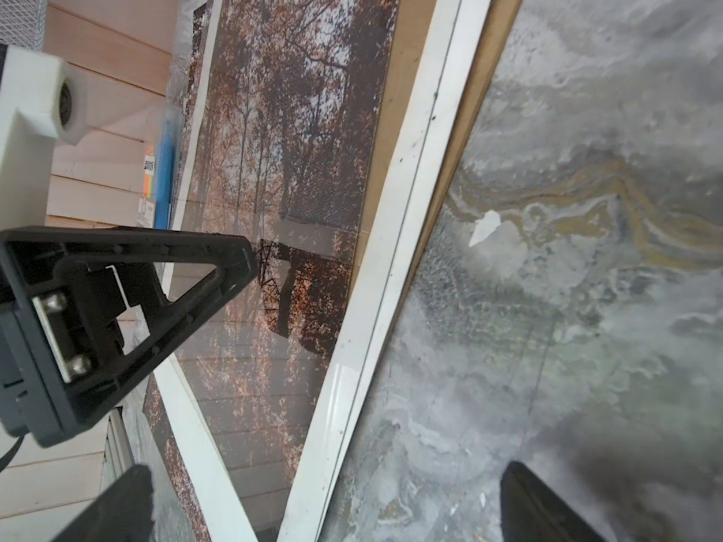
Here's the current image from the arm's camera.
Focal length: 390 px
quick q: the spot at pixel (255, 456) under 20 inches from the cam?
Yes.

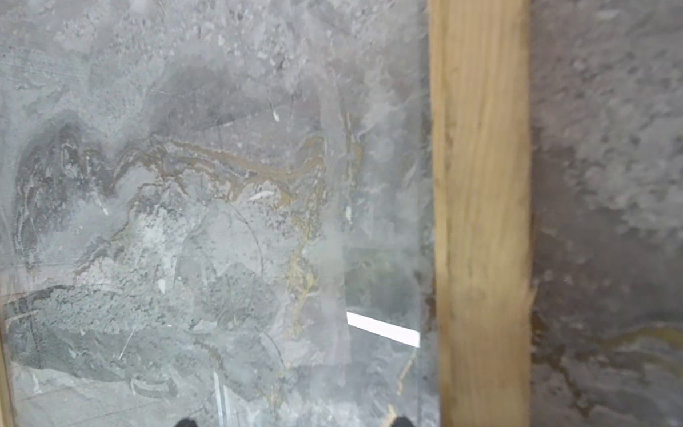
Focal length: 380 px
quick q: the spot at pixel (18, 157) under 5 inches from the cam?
No.

